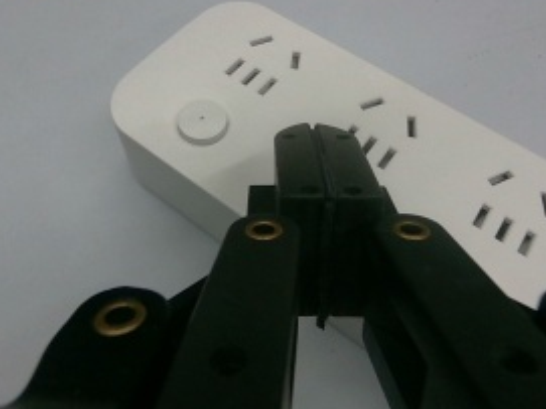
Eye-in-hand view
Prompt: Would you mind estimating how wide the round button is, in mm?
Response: The round button: about 14 millimetres.

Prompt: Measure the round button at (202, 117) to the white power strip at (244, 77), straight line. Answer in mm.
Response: Best guess: 21 millimetres.

